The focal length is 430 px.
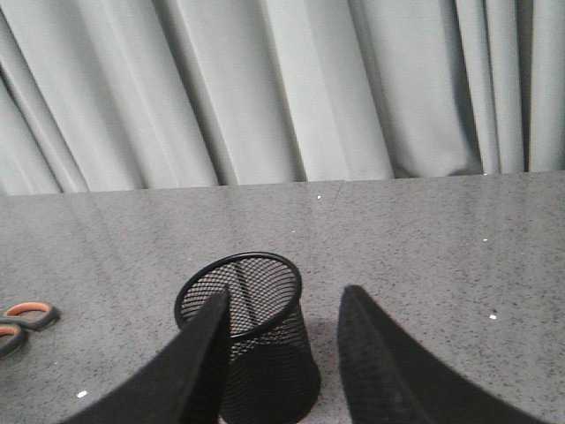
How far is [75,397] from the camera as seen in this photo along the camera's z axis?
1.220 ft

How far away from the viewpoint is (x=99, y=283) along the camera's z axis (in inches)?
20.76

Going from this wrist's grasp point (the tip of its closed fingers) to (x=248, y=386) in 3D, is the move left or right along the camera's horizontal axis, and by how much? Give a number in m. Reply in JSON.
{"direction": "left", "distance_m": 0.025}

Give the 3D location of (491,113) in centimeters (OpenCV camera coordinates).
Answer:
(25.9, -11.2, 54.9)

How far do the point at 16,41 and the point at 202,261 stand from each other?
49.4 centimetres

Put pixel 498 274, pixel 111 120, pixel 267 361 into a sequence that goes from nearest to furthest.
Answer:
pixel 267 361
pixel 498 274
pixel 111 120

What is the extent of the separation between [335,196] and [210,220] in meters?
0.179

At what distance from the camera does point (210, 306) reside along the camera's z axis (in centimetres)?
10.1

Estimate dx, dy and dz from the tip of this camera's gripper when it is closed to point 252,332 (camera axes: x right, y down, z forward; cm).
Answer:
(-2.1, 4.7, 14.6)

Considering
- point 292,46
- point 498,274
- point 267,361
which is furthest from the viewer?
point 292,46

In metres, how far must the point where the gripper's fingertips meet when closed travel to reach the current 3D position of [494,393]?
0.249

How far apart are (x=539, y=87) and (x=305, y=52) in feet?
0.943

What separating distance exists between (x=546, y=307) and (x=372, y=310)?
326 mm

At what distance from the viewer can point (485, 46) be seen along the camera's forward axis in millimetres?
517

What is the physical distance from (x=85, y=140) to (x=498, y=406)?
2.585ft

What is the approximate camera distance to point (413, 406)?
6.3cm

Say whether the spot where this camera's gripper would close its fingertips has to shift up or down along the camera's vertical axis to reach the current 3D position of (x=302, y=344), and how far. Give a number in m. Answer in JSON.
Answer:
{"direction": "down", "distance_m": 0.068}

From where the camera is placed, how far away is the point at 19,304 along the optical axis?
1.648ft

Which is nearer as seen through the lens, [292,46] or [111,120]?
[292,46]

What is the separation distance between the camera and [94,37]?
67.1cm

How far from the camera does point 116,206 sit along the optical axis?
730 mm

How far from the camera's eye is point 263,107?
0.635 metres

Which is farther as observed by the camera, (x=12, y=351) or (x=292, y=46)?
(x=292, y=46)

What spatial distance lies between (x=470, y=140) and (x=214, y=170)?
0.397 metres

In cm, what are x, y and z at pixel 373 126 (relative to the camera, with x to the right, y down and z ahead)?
(12.2, -10.6, 60.1)

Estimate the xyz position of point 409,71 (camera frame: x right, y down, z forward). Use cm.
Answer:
(16.4, -17.4, 57.9)
